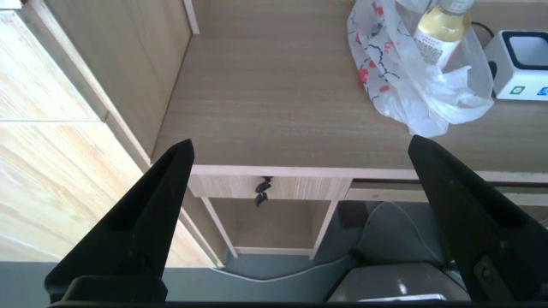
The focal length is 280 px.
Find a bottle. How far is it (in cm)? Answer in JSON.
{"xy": [446, 20], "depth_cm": 38.4}
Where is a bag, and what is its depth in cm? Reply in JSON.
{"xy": [429, 98], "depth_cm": 38.6}
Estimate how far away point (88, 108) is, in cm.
30.7
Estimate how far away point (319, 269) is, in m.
1.031
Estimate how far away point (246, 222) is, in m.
1.005
